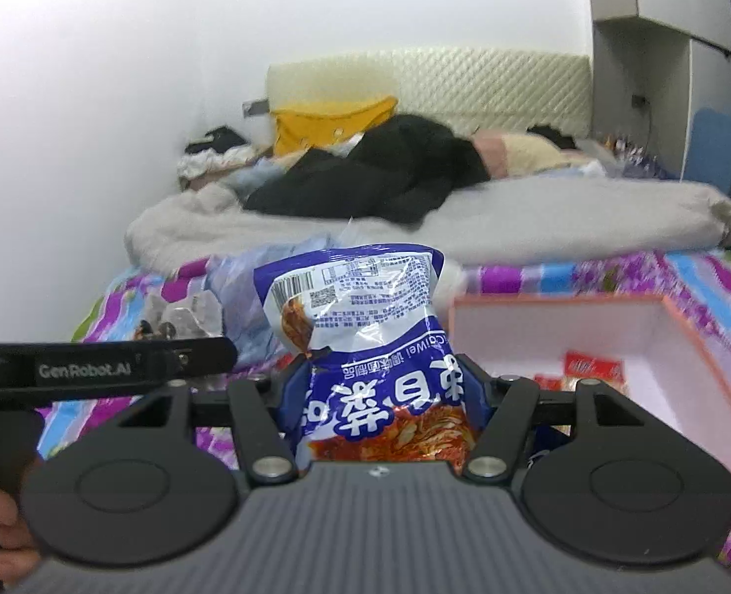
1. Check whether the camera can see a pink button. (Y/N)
N
2. What's the camera depth reading for the surface at (614, 53)? [centimetres] Leave out the unit.
135.7
3. i need the depth for the bedspread at pixel (622, 284)
[centimetres] Leave out the unit. Not visible? Then just say "can't see it".
60.1
4. What's the distance to the surface at (316, 139) from the camera position? [centimetres] Leave out the unit.
172.1
